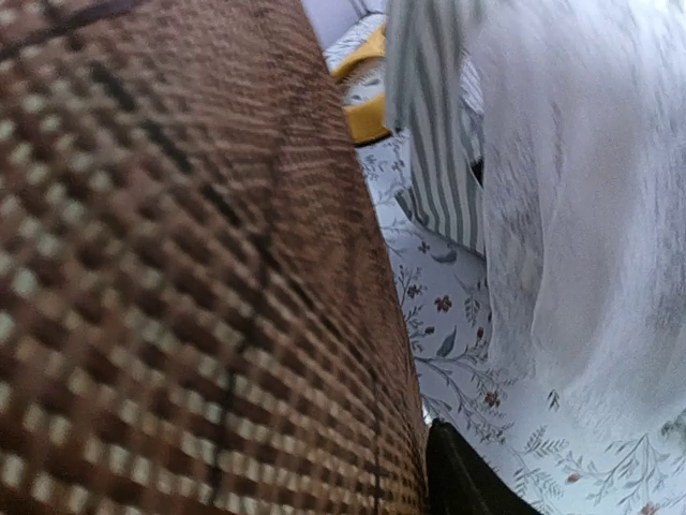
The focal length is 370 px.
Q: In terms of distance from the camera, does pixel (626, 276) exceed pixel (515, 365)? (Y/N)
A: N.
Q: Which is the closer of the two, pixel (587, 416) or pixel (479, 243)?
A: Pixel (587, 416).
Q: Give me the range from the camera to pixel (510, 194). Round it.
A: 9 inches.
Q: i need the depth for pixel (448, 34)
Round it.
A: 8 inches.
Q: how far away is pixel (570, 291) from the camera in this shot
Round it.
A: 8 inches.
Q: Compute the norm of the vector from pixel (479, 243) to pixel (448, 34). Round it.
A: 7 inches.
